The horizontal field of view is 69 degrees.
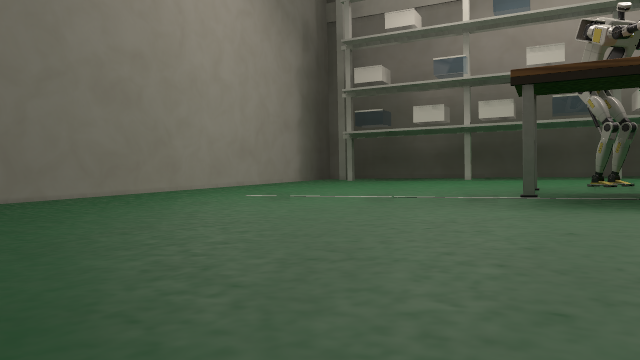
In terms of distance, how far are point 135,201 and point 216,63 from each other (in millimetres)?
2811

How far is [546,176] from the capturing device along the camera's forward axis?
23.320ft

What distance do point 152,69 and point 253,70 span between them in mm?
1881

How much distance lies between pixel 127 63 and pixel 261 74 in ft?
7.846

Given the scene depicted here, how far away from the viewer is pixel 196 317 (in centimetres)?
69.9

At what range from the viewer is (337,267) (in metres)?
1.026

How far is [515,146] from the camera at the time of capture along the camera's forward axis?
7.286m

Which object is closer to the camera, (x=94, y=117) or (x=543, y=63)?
(x=94, y=117)

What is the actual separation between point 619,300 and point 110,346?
76.0 cm

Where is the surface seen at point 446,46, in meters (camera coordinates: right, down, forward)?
(2.101, -2.218, 7.697)

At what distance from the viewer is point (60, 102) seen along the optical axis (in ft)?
12.732

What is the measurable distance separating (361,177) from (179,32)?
14.196 ft

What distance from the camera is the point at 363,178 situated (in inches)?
331.53

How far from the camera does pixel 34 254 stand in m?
1.273

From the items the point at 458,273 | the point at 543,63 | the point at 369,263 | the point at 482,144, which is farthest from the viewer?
the point at 482,144

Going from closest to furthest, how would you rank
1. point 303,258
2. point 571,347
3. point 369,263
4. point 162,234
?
point 571,347
point 369,263
point 303,258
point 162,234

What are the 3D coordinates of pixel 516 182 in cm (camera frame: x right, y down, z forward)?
(225.2, 2.9, 530.9)

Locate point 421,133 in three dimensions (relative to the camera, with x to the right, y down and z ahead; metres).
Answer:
(1.493, -0.684, 6.816)

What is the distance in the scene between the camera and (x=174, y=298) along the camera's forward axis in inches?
31.72

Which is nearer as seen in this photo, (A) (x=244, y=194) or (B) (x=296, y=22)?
(A) (x=244, y=194)

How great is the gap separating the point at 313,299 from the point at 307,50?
7.533 metres

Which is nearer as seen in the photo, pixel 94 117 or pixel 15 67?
pixel 15 67

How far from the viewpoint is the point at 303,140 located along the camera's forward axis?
7760mm
